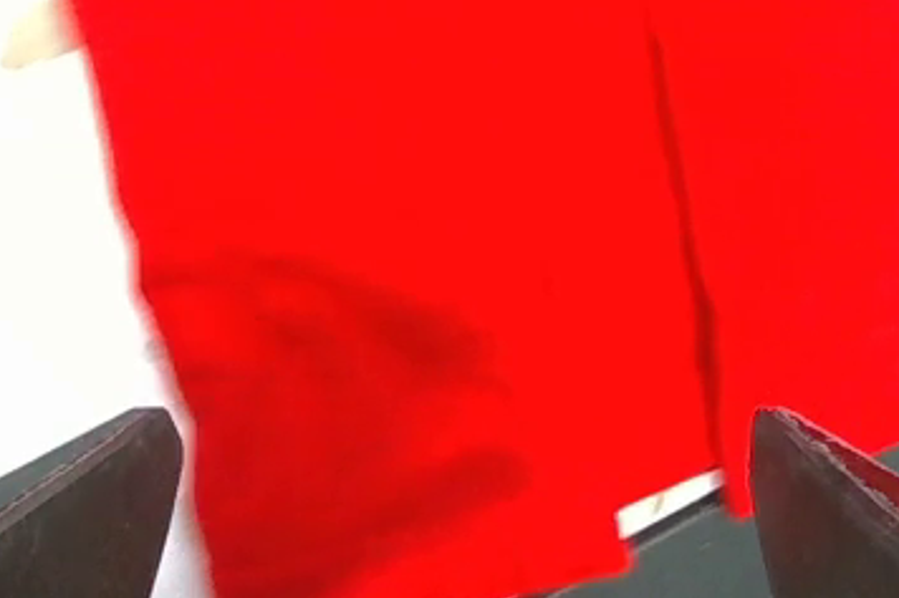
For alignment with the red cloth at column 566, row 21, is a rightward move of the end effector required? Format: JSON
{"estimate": true}

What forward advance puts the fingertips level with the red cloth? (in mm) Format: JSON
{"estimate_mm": 95}

